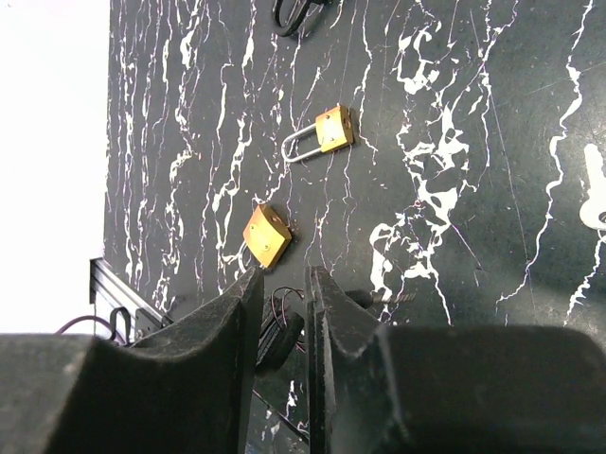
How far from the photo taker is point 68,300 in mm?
700

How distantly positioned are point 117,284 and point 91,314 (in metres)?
0.149

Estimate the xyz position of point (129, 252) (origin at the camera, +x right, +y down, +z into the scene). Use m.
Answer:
(-0.285, 0.035, 0.606)

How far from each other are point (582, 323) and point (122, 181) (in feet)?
2.037

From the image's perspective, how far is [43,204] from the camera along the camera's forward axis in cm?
62.9

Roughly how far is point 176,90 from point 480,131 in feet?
1.251

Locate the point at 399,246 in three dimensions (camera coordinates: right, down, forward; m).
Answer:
(0.068, 0.011, 0.267)

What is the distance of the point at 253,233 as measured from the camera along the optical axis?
35.2 cm

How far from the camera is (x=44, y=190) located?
624mm

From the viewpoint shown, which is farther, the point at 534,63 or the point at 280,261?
the point at 280,261

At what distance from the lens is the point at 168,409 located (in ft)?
0.152

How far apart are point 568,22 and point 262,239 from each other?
0.260 meters

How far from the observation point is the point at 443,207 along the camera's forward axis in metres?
0.243

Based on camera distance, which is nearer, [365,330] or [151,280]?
[365,330]

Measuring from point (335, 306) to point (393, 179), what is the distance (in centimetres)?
18.8

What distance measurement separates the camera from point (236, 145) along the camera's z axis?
0.390m

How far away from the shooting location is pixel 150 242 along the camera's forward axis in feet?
1.803

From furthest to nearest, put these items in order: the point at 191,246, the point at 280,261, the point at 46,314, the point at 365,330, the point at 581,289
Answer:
the point at 46,314 → the point at 191,246 → the point at 280,261 → the point at 581,289 → the point at 365,330

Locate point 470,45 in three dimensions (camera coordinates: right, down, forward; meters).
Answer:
(0.101, -0.113, 0.225)

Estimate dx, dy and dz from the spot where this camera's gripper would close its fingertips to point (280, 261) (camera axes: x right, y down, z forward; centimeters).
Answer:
(-1.4, 1.3, 20.4)

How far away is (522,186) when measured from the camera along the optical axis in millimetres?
210

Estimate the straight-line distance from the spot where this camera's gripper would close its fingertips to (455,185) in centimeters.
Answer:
14.4

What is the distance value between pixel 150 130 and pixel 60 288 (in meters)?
0.377

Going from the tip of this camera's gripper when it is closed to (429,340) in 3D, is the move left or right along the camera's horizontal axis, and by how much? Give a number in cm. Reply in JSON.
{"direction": "right", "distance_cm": 2.0}

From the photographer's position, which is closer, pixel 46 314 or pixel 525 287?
pixel 525 287

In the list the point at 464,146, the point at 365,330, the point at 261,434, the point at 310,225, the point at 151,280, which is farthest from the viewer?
the point at 151,280

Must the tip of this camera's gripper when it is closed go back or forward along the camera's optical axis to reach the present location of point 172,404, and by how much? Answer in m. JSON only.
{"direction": "back", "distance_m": 0.101}
